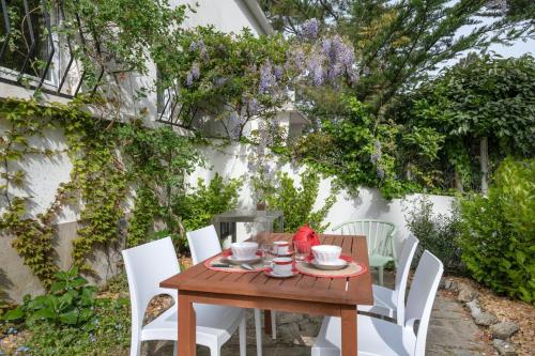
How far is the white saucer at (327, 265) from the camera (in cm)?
181.2
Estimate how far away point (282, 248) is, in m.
1.967
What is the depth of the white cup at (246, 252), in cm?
195.6
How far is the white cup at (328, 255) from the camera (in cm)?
185.1
